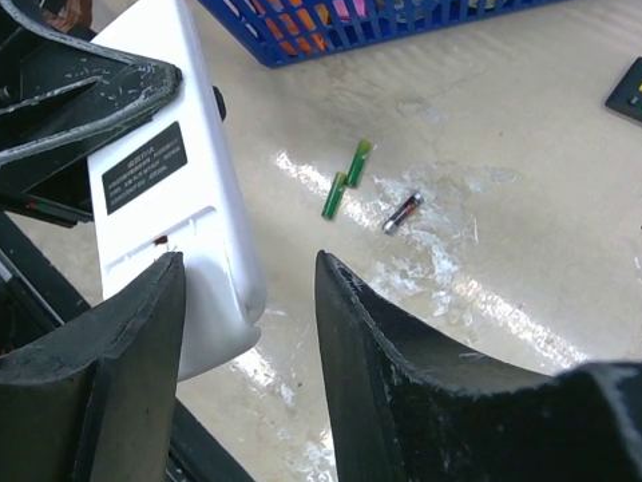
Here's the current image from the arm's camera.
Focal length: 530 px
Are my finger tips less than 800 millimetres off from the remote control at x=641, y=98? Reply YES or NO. YES
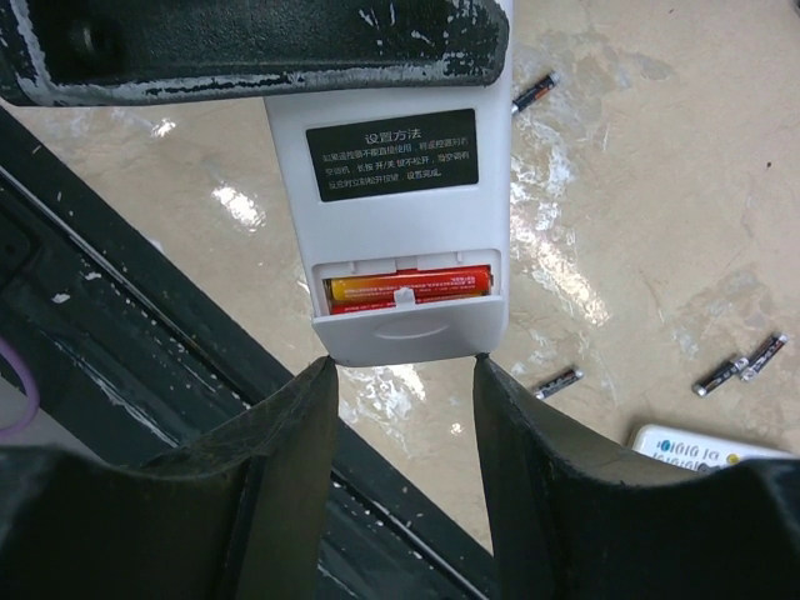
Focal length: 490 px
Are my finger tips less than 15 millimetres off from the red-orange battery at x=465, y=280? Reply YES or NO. NO
